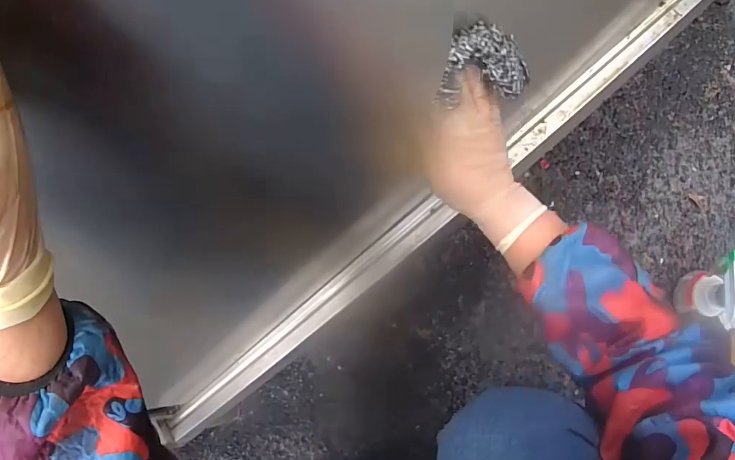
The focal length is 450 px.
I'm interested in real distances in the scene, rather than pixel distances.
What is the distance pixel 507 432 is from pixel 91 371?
261 mm

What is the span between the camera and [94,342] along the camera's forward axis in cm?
18.1

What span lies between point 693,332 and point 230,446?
3.095 feet

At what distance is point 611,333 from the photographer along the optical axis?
313 millimetres

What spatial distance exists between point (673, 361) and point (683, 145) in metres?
0.545

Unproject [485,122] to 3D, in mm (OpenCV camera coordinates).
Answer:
(102, -93, 369)

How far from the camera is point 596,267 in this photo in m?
0.343

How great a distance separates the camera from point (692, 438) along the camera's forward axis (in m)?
0.186

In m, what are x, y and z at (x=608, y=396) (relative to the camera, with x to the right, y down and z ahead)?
(0.181, 0.126, 0.286)

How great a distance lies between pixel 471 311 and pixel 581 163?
1.042ft

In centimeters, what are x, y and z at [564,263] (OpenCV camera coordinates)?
(16.2, 2.8, 34.4)

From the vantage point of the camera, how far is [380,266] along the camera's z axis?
609 mm

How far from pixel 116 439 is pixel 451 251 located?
65.0 centimetres

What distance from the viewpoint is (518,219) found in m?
0.381

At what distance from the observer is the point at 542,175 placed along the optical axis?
2.366ft

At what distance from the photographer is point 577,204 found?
2.265 feet

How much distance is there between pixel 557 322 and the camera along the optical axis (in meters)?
0.338

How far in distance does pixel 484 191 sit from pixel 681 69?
0.598 meters
